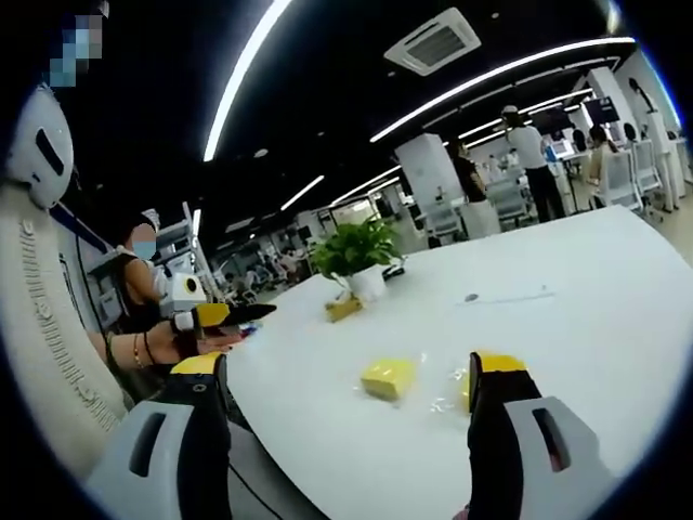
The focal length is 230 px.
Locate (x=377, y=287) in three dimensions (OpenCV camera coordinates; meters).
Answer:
(0.116, 0.126, 0.912)

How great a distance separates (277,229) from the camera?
5715mm

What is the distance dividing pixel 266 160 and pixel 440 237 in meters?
3.258

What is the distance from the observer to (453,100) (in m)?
3.832

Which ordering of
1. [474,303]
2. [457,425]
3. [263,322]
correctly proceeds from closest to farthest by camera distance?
1. [457,425]
2. [474,303]
3. [263,322]

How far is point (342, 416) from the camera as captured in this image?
35.0cm

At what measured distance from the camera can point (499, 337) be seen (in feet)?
1.182

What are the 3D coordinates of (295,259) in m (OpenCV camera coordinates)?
(-1.348, 0.080, 5.671)

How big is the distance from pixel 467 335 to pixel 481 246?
639mm

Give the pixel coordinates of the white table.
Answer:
[563, 314]

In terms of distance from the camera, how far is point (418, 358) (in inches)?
17.23

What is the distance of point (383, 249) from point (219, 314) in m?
0.746

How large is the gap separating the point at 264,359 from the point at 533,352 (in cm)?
80.2

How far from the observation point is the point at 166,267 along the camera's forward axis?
187.2cm

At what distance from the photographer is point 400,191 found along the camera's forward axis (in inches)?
216.41

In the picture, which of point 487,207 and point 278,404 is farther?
point 487,207

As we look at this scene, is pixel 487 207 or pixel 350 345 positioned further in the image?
pixel 487 207

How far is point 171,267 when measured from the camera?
1.896 meters
